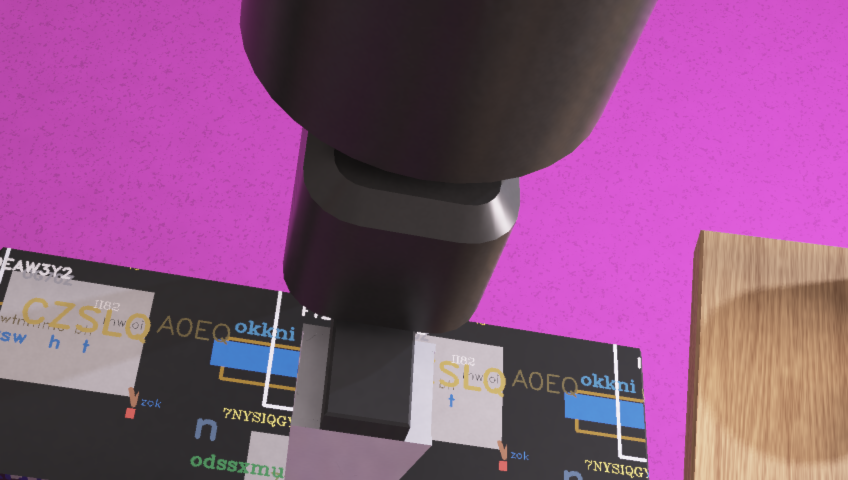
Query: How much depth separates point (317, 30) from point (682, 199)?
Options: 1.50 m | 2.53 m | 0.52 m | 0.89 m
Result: 1.50 m
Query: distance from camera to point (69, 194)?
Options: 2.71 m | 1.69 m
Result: 1.69 m
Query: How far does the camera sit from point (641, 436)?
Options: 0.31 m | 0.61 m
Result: 0.31 m
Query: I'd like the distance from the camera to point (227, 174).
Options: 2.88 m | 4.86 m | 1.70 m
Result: 1.70 m
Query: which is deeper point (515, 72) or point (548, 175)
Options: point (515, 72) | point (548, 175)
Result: point (548, 175)
